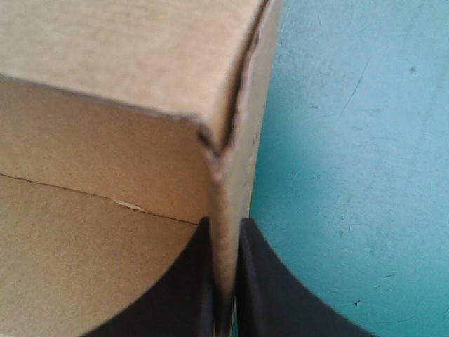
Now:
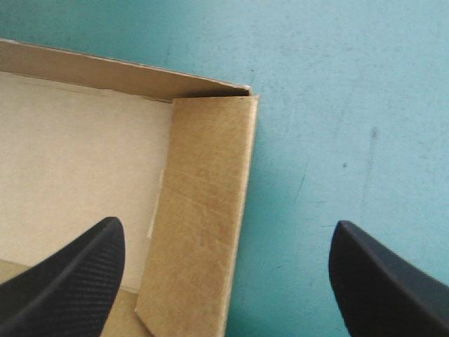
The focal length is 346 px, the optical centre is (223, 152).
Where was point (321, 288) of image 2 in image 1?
[361, 206]
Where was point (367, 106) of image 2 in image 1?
out of view
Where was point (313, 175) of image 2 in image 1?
[372, 78]
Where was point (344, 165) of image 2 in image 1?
[412, 69]
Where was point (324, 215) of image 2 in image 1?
[377, 126]
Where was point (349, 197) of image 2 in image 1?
[412, 107]
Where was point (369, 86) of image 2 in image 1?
out of view
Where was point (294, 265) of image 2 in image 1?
[333, 178]
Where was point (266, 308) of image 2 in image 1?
[295, 220]
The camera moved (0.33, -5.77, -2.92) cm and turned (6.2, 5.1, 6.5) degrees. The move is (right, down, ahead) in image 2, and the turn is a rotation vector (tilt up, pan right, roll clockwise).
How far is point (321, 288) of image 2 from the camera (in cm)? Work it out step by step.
In image 1: (361, 206)
Lens distortion: small
Corrected for the turn = (361, 206) rotated by (-6.2, -5.1, -6.5) degrees = (336, 228)
Disparity in y = 228 - 288 = -60 px
Pixels from centre = 228 - 152 = 76 px
Depth = (focal length * move down - pixels from centre * move ahead) / disparity = (346 * (-5.77) - 76 * (-2.92)) / (-60) = (-1996.42 - (-221.92)) / (-60) = -1774.5 / (-60) = 29.6 cm
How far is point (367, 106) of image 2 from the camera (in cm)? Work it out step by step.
In image 1: out of view, so can't triangulate
Depth by eye: about 30.4 cm
